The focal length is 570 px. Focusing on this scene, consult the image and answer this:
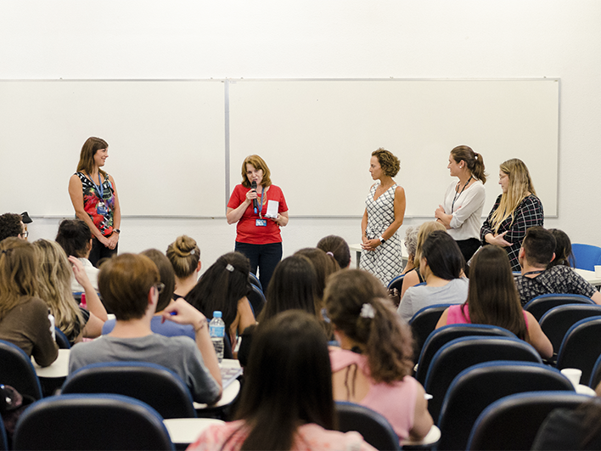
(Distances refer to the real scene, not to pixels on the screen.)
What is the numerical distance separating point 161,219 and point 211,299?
3786 millimetres

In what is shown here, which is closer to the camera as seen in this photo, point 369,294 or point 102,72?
point 369,294

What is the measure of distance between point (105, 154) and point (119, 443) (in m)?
4.02

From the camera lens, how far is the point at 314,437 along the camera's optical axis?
1.07 m

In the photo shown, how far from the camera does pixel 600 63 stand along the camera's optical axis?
6267 millimetres

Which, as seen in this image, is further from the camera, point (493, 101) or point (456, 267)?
point (493, 101)

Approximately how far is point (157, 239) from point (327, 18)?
119 inches

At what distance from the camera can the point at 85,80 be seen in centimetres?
611

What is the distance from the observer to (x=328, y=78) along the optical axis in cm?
618

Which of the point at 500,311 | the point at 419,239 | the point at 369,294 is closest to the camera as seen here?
the point at 369,294

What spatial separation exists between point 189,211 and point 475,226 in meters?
3.10

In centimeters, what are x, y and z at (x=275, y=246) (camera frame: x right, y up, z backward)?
(-22, -19, -506)

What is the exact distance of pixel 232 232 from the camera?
6327 mm

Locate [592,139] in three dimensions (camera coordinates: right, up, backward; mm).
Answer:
(3228, 949, -6321)

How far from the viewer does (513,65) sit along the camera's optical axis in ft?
20.5

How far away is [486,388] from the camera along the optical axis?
167 centimetres

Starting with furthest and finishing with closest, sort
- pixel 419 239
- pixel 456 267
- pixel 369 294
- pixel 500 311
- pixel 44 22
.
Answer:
pixel 44 22
pixel 419 239
pixel 456 267
pixel 500 311
pixel 369 294

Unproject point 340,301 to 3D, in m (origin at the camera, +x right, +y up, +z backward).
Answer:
(0.12, -0.23, -1.73)

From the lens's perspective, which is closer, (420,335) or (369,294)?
(369,294)

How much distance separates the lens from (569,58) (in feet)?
20.5

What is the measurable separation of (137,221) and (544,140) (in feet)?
15.0

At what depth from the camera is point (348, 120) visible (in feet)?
20.4

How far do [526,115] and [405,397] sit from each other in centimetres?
545
